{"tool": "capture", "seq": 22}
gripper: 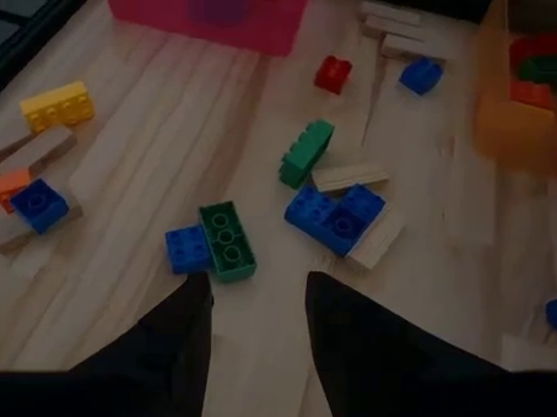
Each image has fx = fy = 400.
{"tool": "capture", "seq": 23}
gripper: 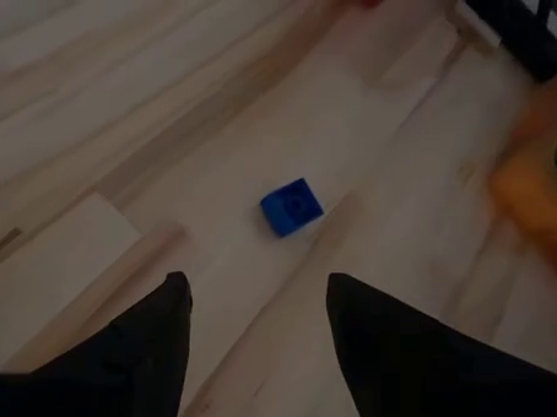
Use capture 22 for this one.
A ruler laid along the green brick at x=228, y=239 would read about 68 mm.
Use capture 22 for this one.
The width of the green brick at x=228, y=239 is 31 mm.
